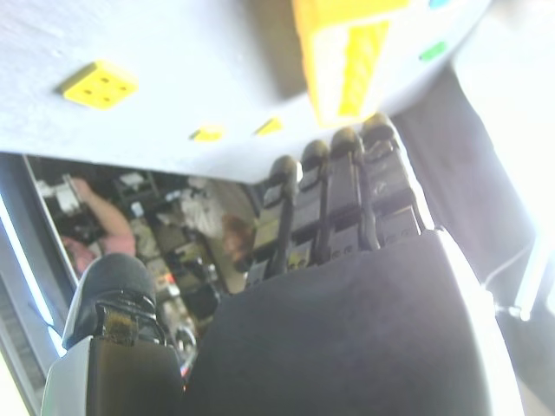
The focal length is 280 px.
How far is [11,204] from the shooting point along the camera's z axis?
1.214 ft

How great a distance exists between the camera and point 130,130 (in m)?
0.306

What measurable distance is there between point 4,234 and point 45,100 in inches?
10.00

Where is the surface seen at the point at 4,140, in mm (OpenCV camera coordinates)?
(-247, -68, 234)

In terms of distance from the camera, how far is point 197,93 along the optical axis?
11.80 inches

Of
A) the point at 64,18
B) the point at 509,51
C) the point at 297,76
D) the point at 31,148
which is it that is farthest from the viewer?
the point at 509,51

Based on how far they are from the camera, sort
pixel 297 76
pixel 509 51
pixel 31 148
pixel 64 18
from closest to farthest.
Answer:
pixel 64 18 → pixel 31 148 → pixel 297 76 → pixel 509 51

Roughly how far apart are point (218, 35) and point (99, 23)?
0.295ft

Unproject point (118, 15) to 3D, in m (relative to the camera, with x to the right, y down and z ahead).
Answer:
(-0.119, -0.137, 0.186)

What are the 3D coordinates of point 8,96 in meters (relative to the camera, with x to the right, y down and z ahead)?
(-0.209, -0.091, 0.200)

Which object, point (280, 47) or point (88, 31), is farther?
point (280, 47)

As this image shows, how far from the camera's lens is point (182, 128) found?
13.71 inches

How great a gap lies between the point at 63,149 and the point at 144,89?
4.22 inches

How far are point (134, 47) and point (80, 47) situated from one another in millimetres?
36

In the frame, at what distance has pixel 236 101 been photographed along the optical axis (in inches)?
13.72

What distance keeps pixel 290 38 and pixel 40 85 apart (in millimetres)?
216

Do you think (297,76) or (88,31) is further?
(297,76)

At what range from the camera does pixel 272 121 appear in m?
0.448

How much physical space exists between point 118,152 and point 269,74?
197 millimetres

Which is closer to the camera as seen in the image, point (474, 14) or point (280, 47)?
point (280, 47)

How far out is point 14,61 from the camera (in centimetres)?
18.0

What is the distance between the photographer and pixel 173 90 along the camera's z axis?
0.917ft

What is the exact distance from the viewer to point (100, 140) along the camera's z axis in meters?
0.296
